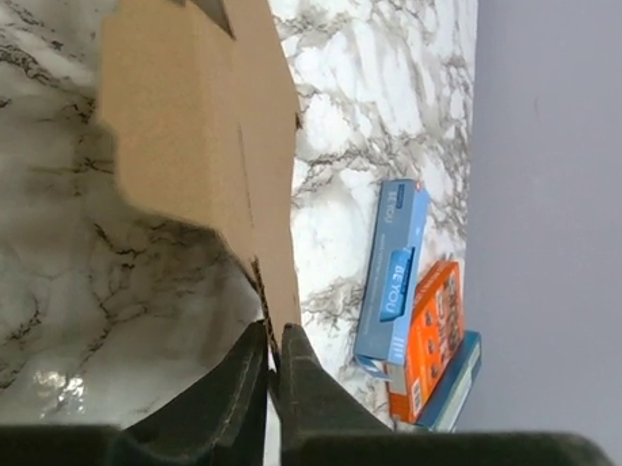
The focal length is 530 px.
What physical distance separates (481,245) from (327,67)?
17.55 inches

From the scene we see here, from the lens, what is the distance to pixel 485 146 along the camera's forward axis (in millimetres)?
759

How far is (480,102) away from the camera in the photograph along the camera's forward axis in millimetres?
766

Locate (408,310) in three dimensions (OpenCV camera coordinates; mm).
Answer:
(86, 69, 466)

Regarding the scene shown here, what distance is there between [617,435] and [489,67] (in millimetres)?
516

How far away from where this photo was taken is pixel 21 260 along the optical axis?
0.659 feet

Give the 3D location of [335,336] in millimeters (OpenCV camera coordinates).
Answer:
(19, 82, 416)

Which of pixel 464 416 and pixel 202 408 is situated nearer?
pixel 202 408

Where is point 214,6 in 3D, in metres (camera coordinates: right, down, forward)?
(-0.052, -0.122, 0.293)

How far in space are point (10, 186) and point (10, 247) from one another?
0.91 inches

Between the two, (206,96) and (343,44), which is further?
(343,44)

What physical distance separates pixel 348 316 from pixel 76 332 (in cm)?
25.3

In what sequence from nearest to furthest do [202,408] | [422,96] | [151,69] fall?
[202,408] → [151,69] → [422,96]

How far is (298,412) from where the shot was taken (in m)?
0.082

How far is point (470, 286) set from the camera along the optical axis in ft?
2.488

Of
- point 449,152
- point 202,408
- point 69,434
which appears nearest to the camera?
point 69,434

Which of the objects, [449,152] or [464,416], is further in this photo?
[464,416]

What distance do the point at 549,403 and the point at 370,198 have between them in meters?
0.435

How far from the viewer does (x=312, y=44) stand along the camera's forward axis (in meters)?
0.380

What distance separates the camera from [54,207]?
213 mm

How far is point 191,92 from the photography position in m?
0.145

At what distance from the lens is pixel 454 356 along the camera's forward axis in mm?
609

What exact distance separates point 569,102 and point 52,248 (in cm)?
68.6
